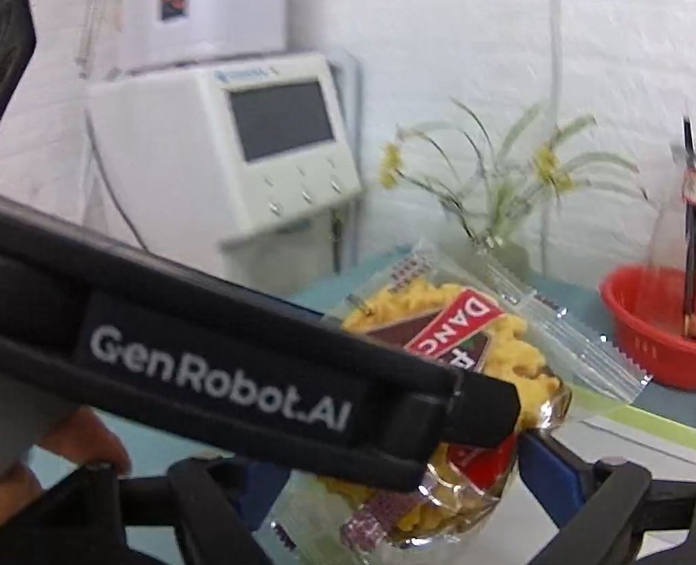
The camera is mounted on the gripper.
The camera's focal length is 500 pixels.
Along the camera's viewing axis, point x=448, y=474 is 4.7 inches out.
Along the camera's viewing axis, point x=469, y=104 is 24.3 inches out.
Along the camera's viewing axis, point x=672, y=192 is 16.3 inches out.
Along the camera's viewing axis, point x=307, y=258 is 31.8 inches out.
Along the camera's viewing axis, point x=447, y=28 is 23.4 inches out.
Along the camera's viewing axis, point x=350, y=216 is 32.1 inches out.
